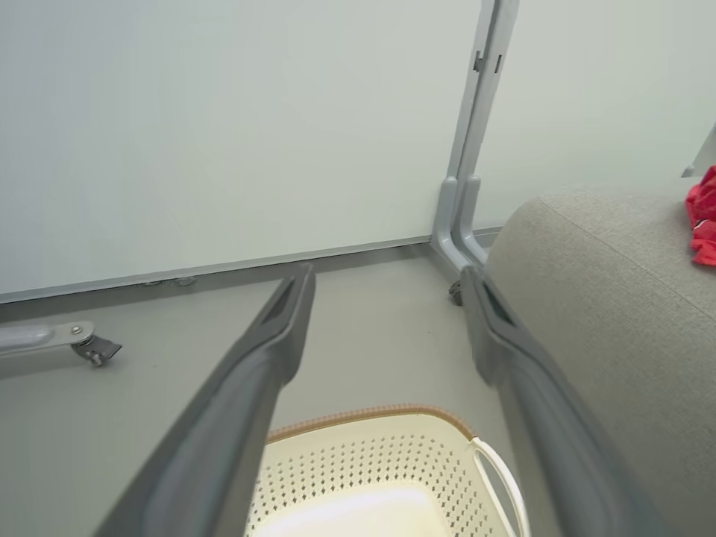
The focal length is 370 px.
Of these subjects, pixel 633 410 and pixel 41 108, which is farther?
pixel 41 108

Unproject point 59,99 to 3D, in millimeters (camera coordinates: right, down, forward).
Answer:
(-427, -242, 518)

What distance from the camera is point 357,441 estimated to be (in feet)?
1.481

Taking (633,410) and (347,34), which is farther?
(347,34)

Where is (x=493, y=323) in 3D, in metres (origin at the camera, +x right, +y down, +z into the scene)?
(0.031, 0.012, 0.081)

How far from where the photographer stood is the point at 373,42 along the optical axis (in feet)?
2.033

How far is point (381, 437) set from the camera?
0.457 meters

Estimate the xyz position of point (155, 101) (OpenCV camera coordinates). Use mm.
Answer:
(-310, -257, 561)

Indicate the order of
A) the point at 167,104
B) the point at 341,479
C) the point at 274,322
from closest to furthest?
the point at 274,322, the point at 341,479, the point at 167,104

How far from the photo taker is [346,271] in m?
0.910

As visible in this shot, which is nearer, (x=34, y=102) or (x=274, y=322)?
(x=274, y=322)

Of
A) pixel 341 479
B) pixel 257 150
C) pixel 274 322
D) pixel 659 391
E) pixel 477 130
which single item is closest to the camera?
pixel 274 322

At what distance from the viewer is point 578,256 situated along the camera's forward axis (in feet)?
1.556

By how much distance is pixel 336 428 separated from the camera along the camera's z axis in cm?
43.1

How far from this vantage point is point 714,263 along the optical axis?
37.1 centimetres

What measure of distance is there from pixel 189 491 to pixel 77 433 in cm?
65.9

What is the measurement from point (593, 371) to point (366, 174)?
1.749 feet

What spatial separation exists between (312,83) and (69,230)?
1.578ft

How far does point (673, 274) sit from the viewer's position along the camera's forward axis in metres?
0.393

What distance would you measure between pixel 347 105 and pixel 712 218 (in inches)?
22.40

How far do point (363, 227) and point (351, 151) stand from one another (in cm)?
18.4

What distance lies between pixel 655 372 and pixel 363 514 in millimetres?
392

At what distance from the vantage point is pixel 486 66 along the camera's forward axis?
71.7 centimetres
